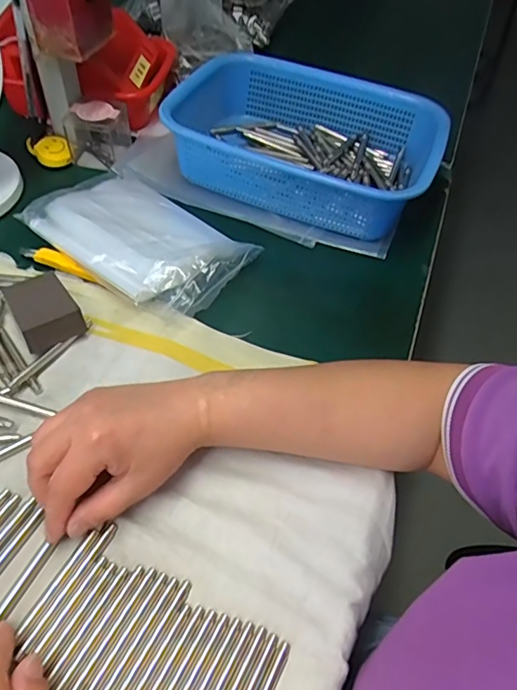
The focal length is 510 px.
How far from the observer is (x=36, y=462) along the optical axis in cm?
31.9

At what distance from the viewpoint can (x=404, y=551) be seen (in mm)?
552

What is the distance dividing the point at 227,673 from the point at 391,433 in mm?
185

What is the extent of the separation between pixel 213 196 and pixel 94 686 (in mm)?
467

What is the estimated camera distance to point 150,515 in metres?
0.355

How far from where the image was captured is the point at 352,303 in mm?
502

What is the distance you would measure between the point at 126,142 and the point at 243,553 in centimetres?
52.1

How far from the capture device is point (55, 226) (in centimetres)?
50.8

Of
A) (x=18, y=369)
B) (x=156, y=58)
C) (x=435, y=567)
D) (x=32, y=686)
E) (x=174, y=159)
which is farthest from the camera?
(x=156, y=58)

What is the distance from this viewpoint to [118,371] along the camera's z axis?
43.2cm

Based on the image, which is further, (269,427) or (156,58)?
(156,58)

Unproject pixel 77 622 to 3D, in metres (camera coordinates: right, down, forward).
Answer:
(-0.113, 0.172, 0.309)

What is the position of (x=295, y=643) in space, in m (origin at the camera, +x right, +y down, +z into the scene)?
(0.023, 0.184, 0.309)

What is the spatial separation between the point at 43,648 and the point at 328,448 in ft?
0.720

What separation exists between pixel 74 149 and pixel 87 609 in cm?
52.1

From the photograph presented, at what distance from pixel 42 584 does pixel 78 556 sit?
0.087 ft

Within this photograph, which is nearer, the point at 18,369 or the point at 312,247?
the point at 18,369

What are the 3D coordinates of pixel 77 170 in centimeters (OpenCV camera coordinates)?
(-21.9, -20.9, 62.4)

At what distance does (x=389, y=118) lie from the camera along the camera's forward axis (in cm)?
62.2

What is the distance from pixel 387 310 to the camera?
499 mm

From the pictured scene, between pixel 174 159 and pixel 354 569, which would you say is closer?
pixel 354 569

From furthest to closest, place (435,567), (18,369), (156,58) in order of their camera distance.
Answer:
1. (156,58)
2. (435,567)
3. (18,369)

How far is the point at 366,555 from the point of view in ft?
1.153
